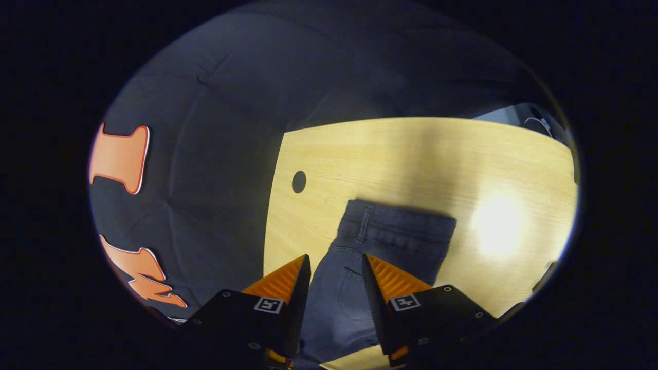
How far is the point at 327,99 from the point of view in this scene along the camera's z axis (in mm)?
486

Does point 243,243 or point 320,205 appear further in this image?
point 243,243

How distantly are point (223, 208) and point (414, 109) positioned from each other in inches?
34.89

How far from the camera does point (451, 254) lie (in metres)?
0.157

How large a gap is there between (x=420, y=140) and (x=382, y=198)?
12.0 cm

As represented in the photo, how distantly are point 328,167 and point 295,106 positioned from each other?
0.963 feet

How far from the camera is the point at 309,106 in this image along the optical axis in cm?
47.6

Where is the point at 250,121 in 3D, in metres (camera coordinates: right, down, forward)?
(-0.219, -0.213, 0.381)

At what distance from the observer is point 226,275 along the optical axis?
41.0 centimetres

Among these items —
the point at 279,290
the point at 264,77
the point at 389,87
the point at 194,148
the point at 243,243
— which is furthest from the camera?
the point at 389,87

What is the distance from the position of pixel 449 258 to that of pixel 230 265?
1.913 feet

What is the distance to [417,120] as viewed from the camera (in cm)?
21.7

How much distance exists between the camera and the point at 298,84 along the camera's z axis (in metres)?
0.397

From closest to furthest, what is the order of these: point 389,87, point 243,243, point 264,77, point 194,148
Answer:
point 194,148 → point 264,77 → point 243,243 → point 389,87

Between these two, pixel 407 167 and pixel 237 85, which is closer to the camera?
pixel 407 167

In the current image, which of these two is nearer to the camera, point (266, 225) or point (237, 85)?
point (237, 85)

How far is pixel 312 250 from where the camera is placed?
0.340m

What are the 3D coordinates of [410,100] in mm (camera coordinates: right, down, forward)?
(378, -474, 598)

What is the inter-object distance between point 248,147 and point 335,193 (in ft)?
0.945

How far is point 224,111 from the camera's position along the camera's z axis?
30.9 centimetres

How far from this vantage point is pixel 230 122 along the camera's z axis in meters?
0.335

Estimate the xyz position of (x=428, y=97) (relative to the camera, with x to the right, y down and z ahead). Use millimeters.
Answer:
(466, -494, 557)

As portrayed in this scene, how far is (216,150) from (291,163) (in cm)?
20.8
